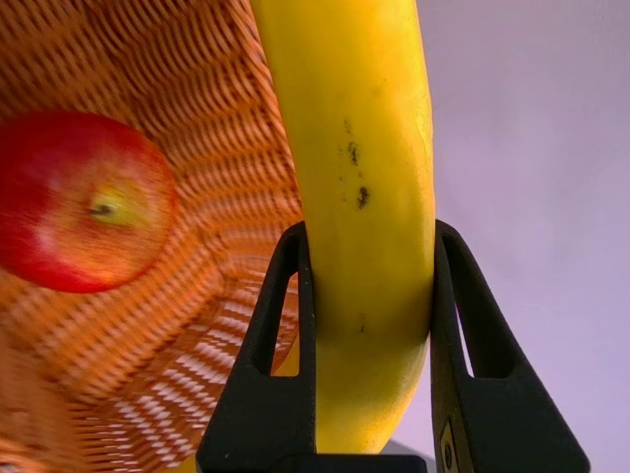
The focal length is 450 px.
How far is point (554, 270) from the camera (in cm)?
38.3
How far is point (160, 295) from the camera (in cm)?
28.2
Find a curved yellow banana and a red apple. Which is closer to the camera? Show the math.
Curved yellow banana: at (364, 182), depth ≈ 9.2 cm
Red apple: at (66, 198), depth ≈ 16.4 cm
Comparison: 9.2 < 16.4
Closer: curved yellow banana
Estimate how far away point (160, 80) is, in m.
0.234
